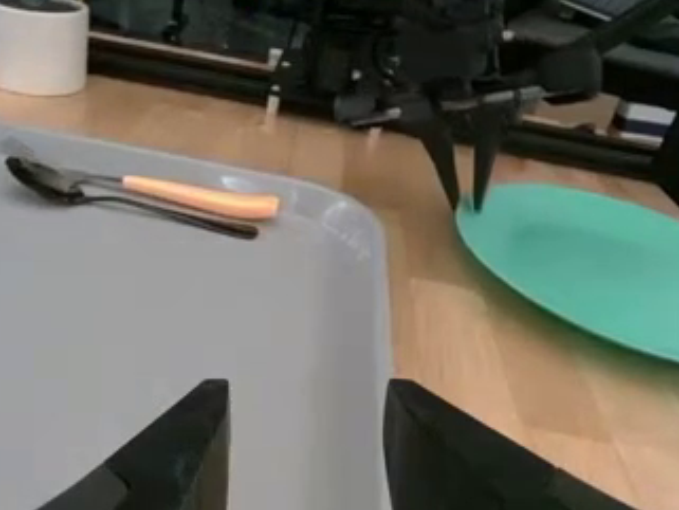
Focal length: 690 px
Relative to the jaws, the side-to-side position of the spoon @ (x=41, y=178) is 15 centimeters to the left.
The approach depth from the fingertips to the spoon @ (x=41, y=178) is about 36 centimeters.
